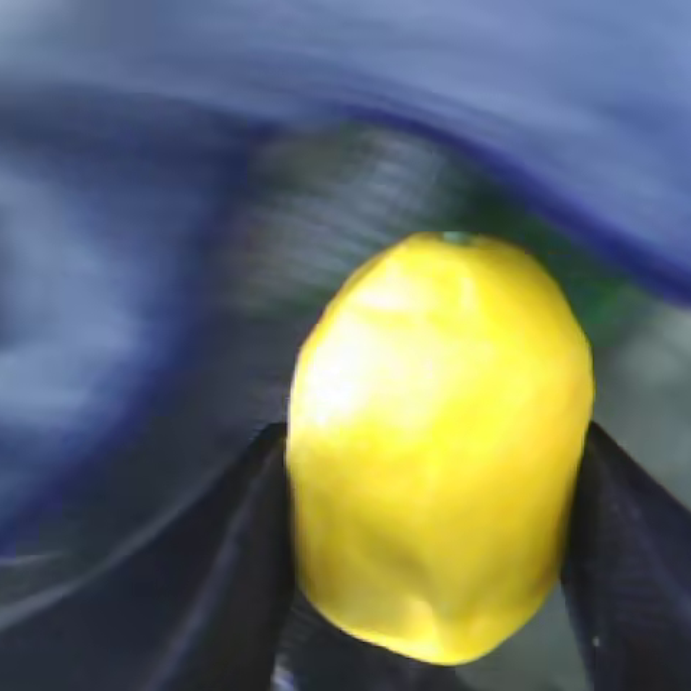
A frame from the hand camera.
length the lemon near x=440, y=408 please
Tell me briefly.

Roughly 6.1cm at its longest.

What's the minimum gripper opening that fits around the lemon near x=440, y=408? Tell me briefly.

4.2cm wide.

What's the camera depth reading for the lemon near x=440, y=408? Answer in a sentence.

I'd say 9.3cm.

